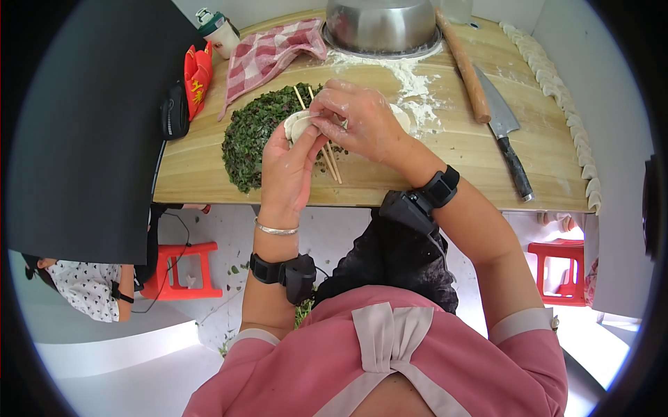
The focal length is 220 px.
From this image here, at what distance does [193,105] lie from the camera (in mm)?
388

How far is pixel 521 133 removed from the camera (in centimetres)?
26.6

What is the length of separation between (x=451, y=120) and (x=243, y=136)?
357mm

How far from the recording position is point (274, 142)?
254 millimetres

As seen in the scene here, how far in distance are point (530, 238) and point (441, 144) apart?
42.09 inches

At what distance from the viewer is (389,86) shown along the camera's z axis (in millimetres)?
338

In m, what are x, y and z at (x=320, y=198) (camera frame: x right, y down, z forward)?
(-0.018, -0.015, 0.329)

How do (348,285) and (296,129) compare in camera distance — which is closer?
(296,129)

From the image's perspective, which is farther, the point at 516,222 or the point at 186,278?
the point at 186,278

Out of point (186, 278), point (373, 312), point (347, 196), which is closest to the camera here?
point (373, 312)

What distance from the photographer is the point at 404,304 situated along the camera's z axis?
0.327m

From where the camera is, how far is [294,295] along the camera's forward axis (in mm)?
266

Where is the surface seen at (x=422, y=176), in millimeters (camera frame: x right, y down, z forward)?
(103, -37, 230)

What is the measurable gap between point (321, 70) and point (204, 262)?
1103mm

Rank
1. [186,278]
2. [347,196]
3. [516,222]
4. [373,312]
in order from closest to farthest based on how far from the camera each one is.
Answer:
[373,312]
[347,196]
[516,222]
[186,278]

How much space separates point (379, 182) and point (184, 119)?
0.487 meters

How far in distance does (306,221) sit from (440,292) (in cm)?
78.1

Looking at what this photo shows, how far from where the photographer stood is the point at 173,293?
2.496ft

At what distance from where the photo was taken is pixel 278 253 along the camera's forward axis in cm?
26.9

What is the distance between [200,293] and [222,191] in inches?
36.53

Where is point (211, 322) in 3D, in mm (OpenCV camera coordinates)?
(-809, 762, 1110)

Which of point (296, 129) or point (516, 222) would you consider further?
point (516, 222)

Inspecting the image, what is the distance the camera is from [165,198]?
410mm
